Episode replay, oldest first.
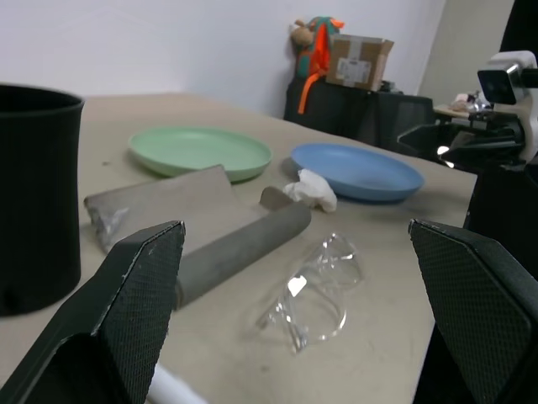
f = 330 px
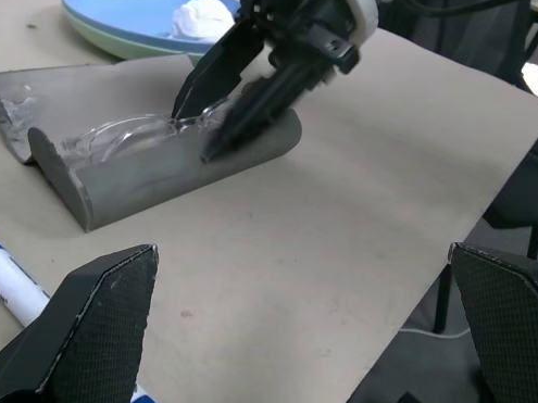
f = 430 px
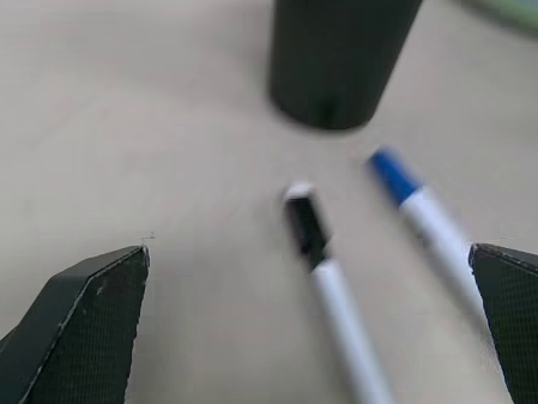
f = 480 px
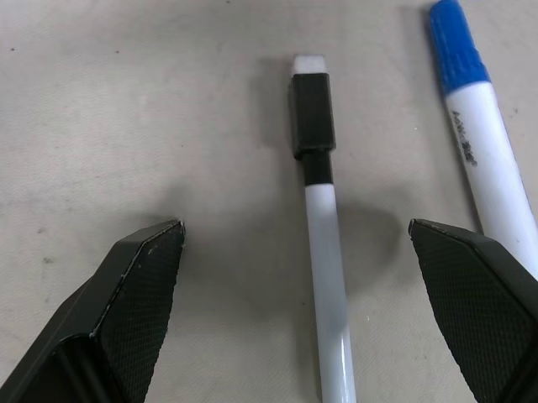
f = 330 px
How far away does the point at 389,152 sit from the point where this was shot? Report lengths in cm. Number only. 11.1
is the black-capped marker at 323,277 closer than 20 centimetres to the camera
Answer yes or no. Yes
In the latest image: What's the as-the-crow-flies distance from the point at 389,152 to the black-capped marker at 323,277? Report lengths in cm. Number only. 4.9
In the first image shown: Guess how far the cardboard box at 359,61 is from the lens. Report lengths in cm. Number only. 111.8
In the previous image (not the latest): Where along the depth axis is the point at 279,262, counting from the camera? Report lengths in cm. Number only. 16.9
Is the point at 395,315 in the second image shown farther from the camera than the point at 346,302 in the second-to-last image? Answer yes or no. Yes
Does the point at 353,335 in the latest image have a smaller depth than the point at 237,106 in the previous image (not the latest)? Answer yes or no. Yes
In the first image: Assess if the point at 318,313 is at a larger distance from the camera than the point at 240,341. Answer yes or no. Yes
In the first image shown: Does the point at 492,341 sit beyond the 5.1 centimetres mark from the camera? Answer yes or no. Yes
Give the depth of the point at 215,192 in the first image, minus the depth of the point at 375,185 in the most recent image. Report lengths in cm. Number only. 18.3
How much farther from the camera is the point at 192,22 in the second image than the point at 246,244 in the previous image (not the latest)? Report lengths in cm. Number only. 19.2
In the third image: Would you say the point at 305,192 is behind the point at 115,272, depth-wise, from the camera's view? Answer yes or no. Yes
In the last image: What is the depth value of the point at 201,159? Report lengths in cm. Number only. 10.5
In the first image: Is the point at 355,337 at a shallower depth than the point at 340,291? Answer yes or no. Yes
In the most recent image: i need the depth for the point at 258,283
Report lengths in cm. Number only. 10.1
